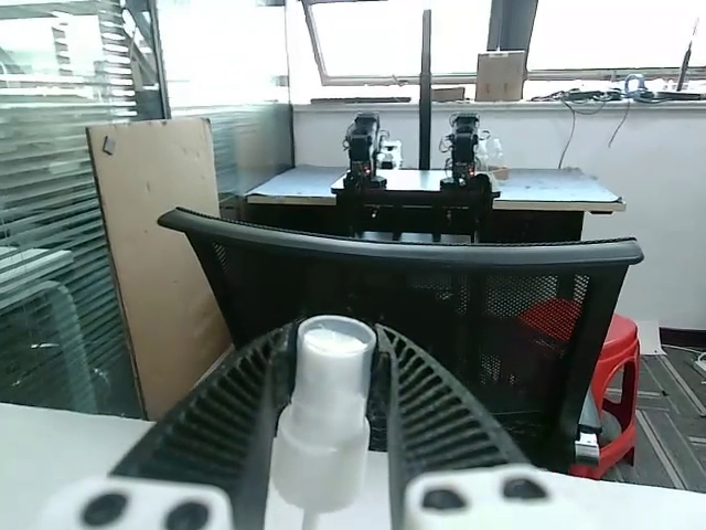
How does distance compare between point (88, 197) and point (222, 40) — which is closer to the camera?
point (88, 197)

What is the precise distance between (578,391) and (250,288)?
39.2 centimetres

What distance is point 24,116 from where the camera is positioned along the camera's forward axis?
0.764 m

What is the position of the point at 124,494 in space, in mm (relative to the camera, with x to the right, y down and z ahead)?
(-32, 34, 72)

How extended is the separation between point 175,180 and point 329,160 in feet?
3.431

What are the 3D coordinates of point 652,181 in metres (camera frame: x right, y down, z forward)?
(1.114, -0.278, 1.835)

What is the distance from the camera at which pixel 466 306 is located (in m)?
0.537

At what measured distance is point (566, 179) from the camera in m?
1.694

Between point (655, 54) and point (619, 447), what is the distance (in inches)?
54.75

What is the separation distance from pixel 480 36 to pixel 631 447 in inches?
59.10

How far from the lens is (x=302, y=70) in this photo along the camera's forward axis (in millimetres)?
2047

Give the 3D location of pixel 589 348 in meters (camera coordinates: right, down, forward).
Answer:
(0.256, 0.096, 0.532)

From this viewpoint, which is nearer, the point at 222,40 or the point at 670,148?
the point at 222,40

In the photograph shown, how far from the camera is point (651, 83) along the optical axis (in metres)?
1.846

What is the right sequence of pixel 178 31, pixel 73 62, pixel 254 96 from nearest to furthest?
pixel 73 62 < pixel 178 31 < pixel 254 96

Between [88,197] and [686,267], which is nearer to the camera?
[88,197]

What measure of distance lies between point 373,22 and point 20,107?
4.908ft

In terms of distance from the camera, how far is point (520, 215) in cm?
156.2

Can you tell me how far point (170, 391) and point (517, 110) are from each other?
4.969 ft

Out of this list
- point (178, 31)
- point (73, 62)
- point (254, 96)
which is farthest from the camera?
point (254, 96)

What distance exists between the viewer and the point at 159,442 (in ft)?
0.285

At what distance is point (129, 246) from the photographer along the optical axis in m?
0.922

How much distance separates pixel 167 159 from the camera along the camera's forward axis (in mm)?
1057
